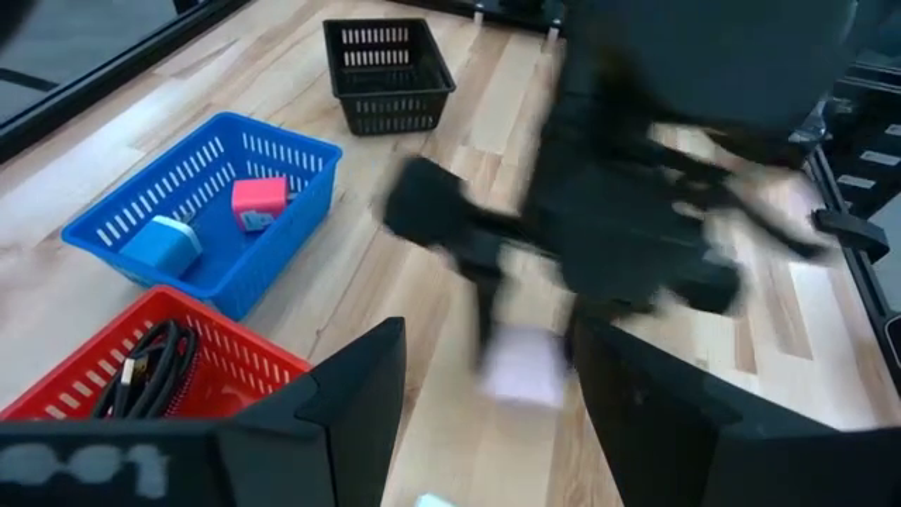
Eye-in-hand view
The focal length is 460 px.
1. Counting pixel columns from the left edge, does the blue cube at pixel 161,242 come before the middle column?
yes
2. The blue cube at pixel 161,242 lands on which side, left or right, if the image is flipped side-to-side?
right
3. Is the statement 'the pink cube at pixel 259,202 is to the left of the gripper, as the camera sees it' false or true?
true
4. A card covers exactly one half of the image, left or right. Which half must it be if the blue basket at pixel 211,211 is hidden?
left
